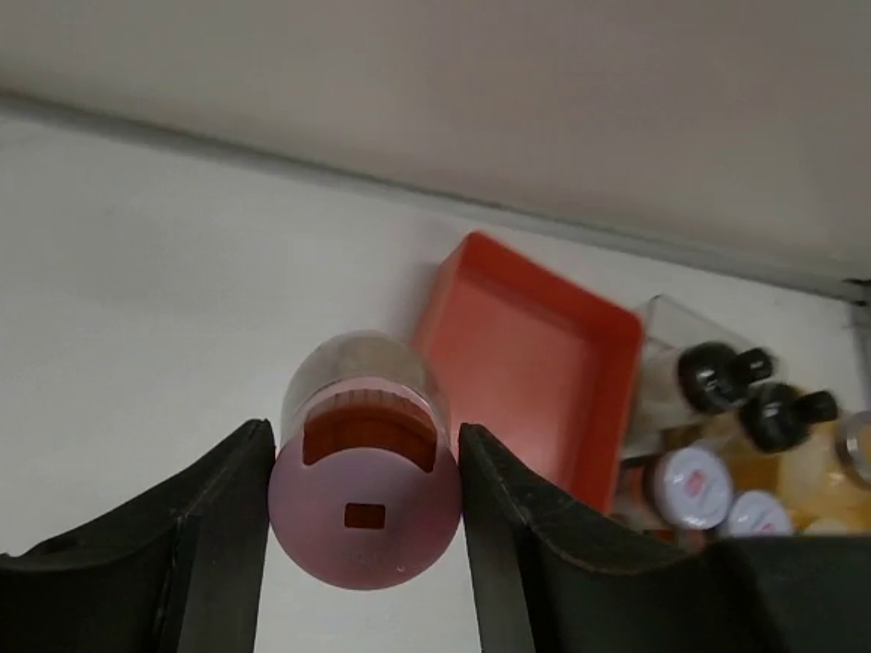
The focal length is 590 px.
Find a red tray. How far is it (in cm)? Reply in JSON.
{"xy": [531, 354], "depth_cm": 53.2}
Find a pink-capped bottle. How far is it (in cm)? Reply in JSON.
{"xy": [364, 482], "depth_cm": 13.6}
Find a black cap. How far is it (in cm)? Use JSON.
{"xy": [778, 414], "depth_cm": 45.9}
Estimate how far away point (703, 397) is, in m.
0.45
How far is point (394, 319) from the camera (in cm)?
50.2
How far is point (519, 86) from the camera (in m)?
0.43
